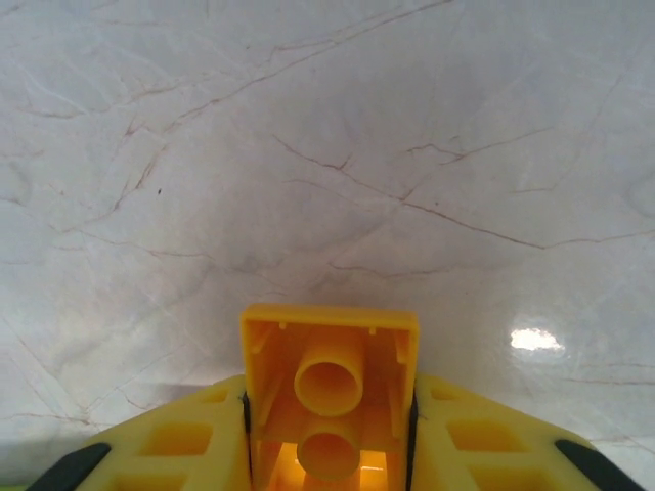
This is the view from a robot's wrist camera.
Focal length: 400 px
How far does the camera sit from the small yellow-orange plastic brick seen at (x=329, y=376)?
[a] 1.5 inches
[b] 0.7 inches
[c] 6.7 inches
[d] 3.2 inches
d
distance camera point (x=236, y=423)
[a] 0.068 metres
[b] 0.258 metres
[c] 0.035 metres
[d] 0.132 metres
a
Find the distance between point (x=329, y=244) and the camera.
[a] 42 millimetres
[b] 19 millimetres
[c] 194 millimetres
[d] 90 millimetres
d
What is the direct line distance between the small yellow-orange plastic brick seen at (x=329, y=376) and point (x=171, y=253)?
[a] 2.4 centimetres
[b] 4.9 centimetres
b
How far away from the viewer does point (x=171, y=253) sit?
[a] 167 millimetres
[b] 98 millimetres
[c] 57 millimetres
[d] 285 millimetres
b
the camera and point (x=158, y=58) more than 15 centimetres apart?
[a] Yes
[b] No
b
